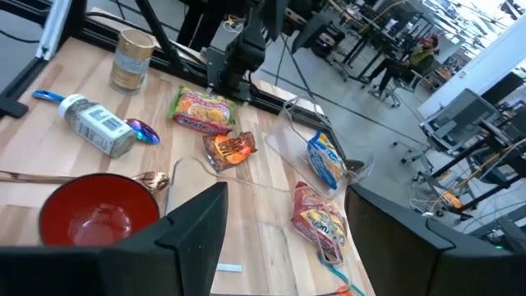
Direction to move the gripper sideways, toward the white cap at x=74, y=98: left.
Relative to the white cap at x=74, y=98, the jar at x=94, y=122 is, in the camera's directions, 3.5 centimetres to the right, 3.8 centimetres down and 0.8 centimetres back.
